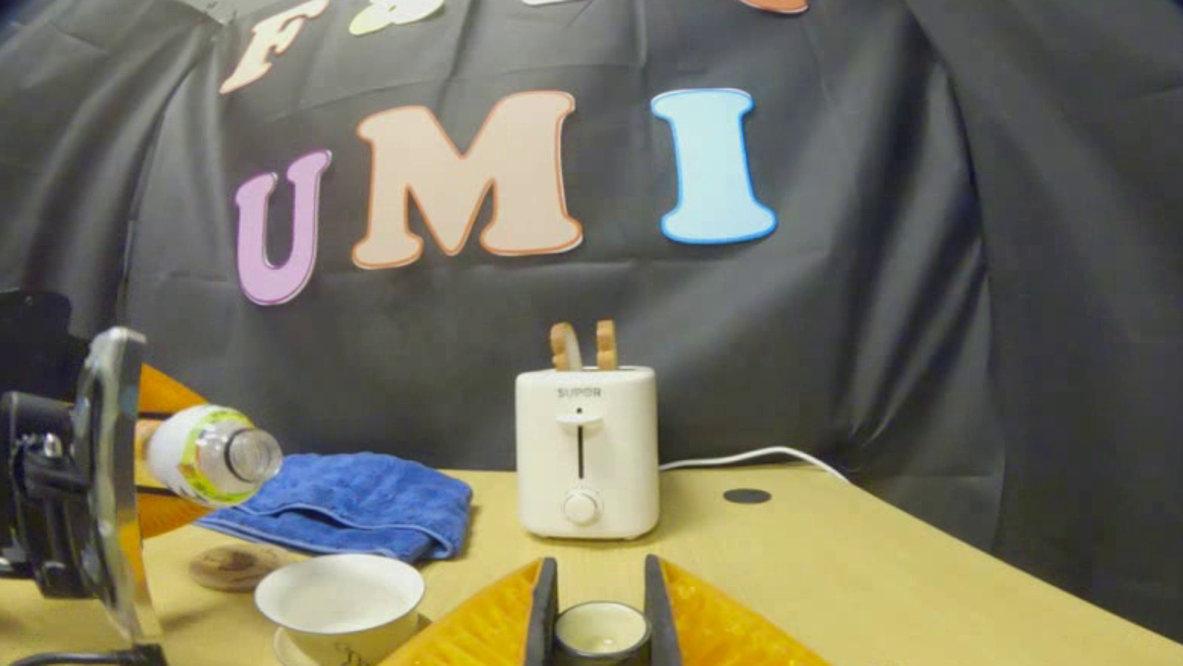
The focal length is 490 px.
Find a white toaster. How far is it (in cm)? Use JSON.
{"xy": [586, 450], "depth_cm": 45.0}
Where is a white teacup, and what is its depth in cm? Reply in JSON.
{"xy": [341, 599], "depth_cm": 19.6}
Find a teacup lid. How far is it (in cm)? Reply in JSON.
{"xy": [602, 637], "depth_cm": 11.5}
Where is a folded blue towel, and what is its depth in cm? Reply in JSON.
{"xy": [346, 505], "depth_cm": 41.4}
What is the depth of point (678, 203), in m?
0.77
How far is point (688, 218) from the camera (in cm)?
76.6
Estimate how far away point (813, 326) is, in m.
0.74
